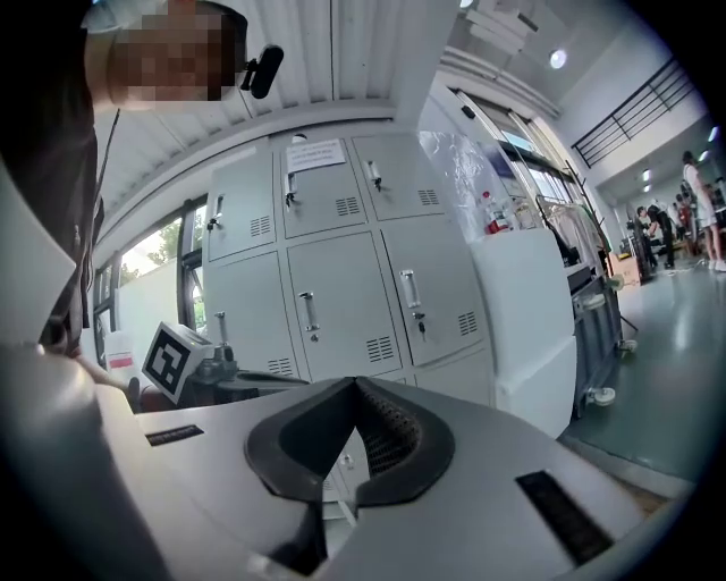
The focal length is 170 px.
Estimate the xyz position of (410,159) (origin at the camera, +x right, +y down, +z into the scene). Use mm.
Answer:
(190, -517, 567)

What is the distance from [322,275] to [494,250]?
55.7cm

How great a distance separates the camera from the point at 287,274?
1.564ft

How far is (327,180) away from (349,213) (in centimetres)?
15.9

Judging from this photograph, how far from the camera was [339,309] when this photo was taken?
0.474 m

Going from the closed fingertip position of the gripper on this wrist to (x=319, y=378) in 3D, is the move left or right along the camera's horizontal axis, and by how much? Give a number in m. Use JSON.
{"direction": "left", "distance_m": 0.112}

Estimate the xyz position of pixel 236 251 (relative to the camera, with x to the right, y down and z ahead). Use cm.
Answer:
(-40.3, -12.7, 47.5)

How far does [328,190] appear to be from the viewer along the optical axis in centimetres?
52.2

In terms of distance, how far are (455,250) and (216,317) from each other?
0.804 metres

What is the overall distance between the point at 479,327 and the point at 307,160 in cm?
84.3

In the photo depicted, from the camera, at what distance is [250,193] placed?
506mm

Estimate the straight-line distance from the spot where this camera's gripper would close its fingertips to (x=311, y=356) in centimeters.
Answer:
39.2

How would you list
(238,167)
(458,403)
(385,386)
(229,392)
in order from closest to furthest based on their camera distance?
(458,403), (385,386), (229,392), (238,167)

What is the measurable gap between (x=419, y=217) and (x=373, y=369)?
0.496 meters

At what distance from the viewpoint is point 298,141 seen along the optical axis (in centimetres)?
55.5

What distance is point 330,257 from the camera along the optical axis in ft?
1.613

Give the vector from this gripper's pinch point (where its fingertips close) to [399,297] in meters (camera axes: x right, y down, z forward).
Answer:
(0.117, -0.032, 0.380)

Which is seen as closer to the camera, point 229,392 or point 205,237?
point 229,392

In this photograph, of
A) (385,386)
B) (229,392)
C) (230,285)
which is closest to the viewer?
(385,386)

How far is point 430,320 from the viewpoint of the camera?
0.483 meters

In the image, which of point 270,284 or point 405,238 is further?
point 405,238

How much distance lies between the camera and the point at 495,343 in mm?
483

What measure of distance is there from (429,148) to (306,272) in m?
0.818

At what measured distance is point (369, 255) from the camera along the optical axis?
499 millimetres

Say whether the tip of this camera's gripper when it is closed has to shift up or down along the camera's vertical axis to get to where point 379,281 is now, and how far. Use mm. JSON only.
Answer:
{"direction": "up", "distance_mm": 78}

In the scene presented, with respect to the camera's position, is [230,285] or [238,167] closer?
[230,285]

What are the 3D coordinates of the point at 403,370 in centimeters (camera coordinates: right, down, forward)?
(11.9, 23.0, 46.1)
